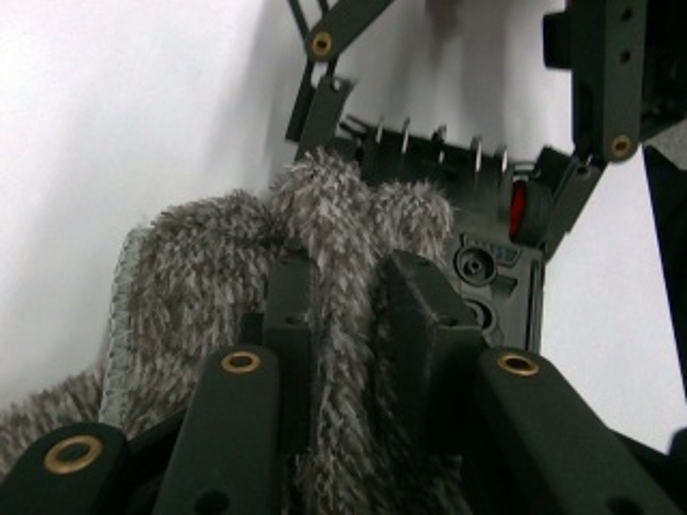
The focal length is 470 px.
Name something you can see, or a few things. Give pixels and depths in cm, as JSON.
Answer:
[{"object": "grey fluffy cloth", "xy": [209, 267], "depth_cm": 9.0}, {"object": "toy car", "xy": [486, 262], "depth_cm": 11.3}]

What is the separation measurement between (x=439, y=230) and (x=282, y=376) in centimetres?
4.6

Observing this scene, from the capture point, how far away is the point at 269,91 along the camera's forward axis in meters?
0.177

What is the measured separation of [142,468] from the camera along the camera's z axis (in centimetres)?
6.0

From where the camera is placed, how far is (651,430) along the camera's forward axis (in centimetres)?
15.9

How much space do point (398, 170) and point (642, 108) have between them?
7.3 cm

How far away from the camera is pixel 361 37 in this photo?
0.194m

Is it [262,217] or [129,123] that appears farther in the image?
[129,123]

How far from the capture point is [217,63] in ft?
0.581

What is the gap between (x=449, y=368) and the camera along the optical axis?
7.2cm

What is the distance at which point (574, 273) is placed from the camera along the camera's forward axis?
175 mm

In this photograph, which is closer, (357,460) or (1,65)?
(357,460)

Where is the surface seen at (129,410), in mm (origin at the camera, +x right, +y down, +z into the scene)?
(-41, 29, 86)

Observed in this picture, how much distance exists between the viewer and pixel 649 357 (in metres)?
0.168

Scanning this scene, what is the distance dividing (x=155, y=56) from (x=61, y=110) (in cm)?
4.0

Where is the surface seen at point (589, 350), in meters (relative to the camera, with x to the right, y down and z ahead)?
(0.084, 0.032, 0.165)

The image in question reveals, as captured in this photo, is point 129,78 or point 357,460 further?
point 129,78

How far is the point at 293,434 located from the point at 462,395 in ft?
0.088
